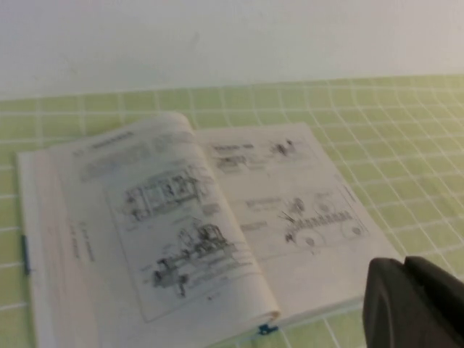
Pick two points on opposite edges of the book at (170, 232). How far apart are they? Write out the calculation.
Actual span ≈ 40.1 cm
Edges: (28, 272), (348, 184)
Span in the image = √((348 − 28)² + (272 − 184)²) = 332 px
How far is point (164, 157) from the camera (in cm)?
48.0
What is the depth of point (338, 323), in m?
0.449
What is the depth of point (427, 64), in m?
0.859
